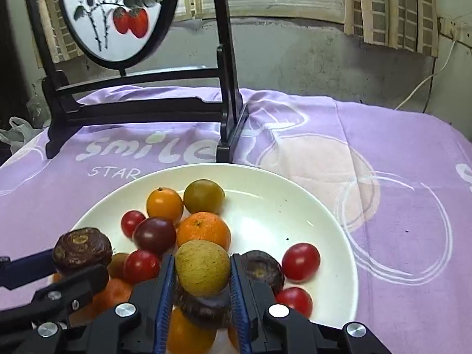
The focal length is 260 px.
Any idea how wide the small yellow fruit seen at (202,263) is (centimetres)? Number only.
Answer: 2.4
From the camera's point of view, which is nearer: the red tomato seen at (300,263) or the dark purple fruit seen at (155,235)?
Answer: red tomato
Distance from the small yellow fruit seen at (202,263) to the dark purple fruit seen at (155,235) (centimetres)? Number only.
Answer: 11.2
